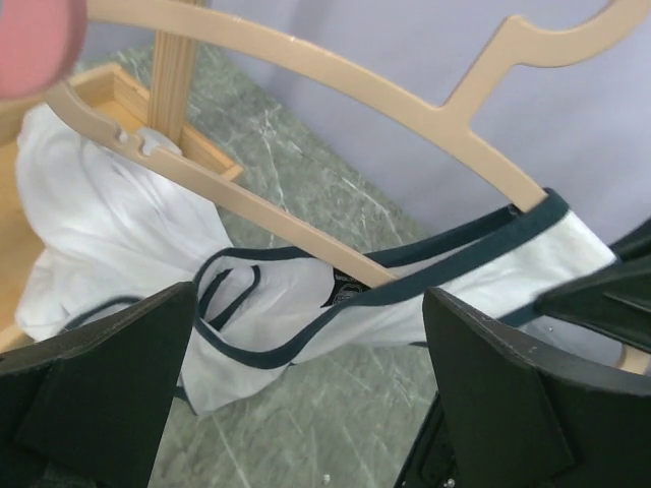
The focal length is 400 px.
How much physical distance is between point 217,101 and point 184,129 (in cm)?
15.4

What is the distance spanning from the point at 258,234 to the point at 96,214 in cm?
21.0

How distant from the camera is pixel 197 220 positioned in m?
0.467

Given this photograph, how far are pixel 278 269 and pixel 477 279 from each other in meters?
0.197

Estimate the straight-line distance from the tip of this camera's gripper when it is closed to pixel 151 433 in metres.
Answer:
0.067

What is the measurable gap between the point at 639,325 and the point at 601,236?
0.428 m

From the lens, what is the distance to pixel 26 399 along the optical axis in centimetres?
6.6

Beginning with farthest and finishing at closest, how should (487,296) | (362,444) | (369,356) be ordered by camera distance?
(369,356) > (362,444) > (487,296)

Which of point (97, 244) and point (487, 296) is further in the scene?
point (97, 244)

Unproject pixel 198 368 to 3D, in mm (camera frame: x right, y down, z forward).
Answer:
(-96, 93, 303)

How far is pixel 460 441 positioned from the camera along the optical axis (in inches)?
4.24

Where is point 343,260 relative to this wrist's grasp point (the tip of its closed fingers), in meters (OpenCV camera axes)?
(0.018, -0.009, 0.106)

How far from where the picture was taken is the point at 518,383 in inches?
2.99

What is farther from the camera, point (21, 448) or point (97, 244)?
point (97, 244)

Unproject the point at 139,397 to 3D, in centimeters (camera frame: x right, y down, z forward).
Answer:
(-4.9, 4.0, 10.6)

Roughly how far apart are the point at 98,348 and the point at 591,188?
2.106 ft

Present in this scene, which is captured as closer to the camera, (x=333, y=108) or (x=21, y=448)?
(x=21, y=448)

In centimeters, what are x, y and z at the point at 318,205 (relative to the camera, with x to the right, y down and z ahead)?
(-0.8, -6.5, 63.4)

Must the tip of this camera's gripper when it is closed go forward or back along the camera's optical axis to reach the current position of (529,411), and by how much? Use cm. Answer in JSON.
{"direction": "back", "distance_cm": 7.8}

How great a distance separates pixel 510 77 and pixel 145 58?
56.0 centimetres

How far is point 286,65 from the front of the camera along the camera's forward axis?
0.199m

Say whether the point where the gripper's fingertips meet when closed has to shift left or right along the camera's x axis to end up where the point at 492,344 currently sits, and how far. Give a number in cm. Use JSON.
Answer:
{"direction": "right", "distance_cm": 4.4}

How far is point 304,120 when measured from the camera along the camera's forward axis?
2.401 ft

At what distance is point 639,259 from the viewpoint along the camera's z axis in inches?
8.82

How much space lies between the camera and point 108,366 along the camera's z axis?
9.1 centimetres

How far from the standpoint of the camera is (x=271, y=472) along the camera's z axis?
1.362 ft

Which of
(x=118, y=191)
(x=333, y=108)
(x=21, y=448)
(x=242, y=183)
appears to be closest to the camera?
(x=21, y=448)
